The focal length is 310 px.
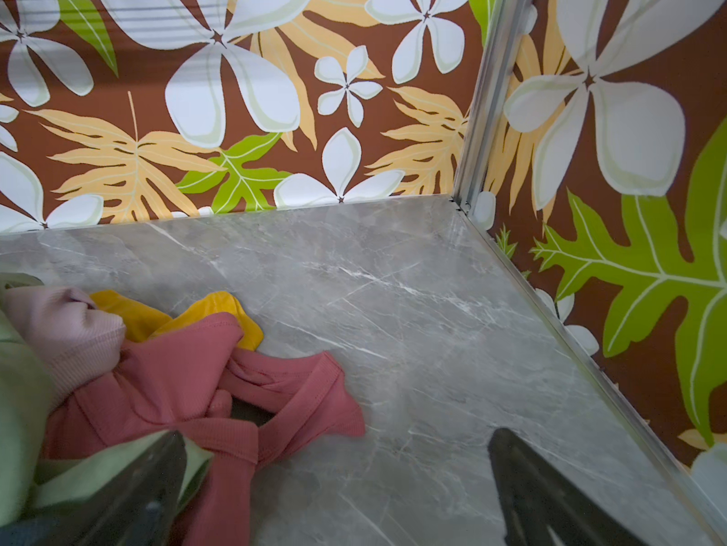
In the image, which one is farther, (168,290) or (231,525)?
(168,290)

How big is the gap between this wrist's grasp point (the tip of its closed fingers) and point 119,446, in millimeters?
120

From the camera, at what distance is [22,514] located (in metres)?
0.105

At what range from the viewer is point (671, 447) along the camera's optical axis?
299mm

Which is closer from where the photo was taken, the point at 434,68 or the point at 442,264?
the point at 442,264

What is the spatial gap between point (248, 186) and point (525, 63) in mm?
431

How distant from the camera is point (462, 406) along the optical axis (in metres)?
0.269

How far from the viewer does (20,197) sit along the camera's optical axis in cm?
43.6

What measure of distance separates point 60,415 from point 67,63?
17.32 inches

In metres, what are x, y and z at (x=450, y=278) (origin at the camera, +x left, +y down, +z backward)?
(-0.104, 0.006, -0.387)

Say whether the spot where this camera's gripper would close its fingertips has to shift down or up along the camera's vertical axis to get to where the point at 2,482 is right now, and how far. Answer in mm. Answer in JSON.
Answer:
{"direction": "down", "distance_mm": 21}

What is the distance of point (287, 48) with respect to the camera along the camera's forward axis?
1.306 feet

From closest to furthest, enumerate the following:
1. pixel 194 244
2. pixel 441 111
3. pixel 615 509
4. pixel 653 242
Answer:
1. pixel 615 509
2. pixel 653 242
3. pixel 194 244
4. pixel 441 111

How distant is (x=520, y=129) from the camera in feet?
1.456

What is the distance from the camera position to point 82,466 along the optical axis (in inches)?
4.88

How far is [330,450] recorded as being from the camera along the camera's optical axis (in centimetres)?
23.7

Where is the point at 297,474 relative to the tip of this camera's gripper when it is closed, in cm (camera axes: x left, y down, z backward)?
(4.0, 9.0, -13.0)

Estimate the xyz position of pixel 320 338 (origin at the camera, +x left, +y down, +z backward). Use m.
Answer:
(0.045, 0.063, -0.313)

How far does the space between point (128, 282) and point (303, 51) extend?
36.4 cm

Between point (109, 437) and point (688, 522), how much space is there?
0.363 meters

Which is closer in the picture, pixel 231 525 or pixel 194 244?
pixel 231 525

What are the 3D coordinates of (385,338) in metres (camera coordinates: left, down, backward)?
(-0.020, 0.063, -0.317)

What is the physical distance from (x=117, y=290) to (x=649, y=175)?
562 millimetres

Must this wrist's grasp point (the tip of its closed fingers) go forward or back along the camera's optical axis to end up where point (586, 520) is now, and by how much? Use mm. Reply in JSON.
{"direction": "back", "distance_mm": 29}

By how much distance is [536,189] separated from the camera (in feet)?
1.396

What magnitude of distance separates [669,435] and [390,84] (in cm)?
48.2

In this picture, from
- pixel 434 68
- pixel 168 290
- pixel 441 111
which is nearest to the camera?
pixel 168 290
